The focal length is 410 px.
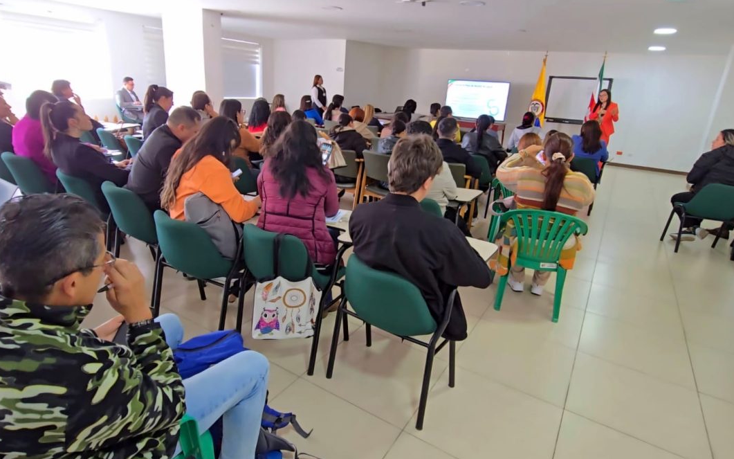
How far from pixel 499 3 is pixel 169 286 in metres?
4.44

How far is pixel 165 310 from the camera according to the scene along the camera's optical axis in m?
2.66

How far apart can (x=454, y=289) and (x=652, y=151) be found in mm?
9707

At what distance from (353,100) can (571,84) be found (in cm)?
540

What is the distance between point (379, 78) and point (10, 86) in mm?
8391

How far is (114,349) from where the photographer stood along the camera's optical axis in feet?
2.87

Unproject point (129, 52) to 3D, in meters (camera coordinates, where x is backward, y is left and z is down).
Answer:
(-8.16, 4.74, -3.53)

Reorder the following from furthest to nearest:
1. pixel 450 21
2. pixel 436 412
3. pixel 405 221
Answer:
pixel 450 21, pixel 436 412, pixel 405 221

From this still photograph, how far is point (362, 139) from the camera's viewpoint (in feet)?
15.6

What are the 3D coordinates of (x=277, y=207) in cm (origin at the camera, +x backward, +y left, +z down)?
(-216, 48, -12)

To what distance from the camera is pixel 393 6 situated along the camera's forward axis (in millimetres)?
5276

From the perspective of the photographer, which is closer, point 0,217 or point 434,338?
point 0,217

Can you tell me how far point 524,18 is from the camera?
538 centimetres

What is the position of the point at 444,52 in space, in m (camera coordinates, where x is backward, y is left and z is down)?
(-11.04, -2.10, -4.78)

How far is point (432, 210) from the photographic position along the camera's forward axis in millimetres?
2593

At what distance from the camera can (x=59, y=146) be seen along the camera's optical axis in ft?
9.08

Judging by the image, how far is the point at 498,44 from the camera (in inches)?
350

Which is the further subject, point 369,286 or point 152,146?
point 152,146

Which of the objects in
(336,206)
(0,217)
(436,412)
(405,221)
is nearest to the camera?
(0,217)

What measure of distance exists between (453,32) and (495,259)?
591cm

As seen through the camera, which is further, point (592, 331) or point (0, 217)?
point (592, 331)

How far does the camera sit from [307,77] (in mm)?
11377

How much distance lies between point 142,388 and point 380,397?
1.37 meters
